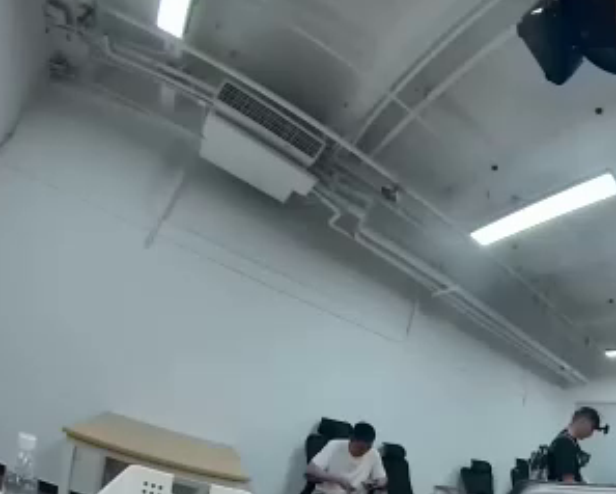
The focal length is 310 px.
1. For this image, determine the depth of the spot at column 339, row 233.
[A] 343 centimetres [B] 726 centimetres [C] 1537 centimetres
[A] 343 centimetres
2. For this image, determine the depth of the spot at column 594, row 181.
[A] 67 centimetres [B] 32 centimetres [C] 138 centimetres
[C] 138 centimetres
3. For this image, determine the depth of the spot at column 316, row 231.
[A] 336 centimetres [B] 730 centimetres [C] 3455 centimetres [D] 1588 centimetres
[A] 336 centimetres
